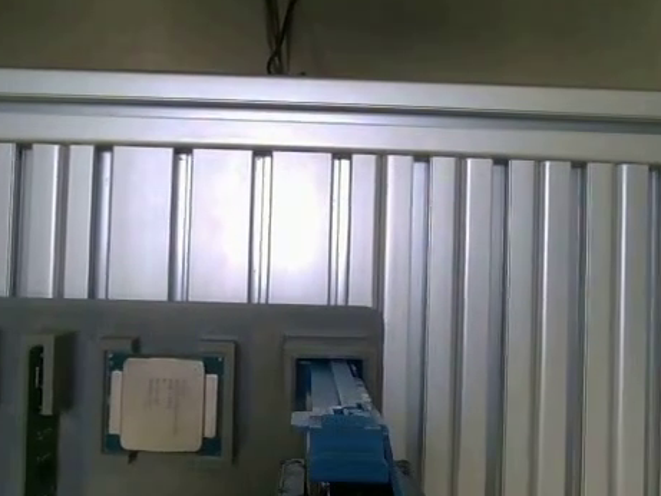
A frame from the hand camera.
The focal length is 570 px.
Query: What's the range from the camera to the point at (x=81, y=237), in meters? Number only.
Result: 0.270
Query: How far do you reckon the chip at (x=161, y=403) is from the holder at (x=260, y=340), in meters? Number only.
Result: 0.053
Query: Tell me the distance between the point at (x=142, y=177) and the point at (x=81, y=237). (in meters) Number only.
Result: 0.042
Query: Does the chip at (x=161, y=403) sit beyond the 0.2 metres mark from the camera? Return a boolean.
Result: true
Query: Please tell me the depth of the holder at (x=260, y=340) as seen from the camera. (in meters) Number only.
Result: 0.267
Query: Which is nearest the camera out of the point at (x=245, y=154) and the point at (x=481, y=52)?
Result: point at (x=245, y=154)
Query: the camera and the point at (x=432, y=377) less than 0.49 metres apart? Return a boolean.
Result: true
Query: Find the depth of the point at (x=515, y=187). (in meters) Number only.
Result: 0.289
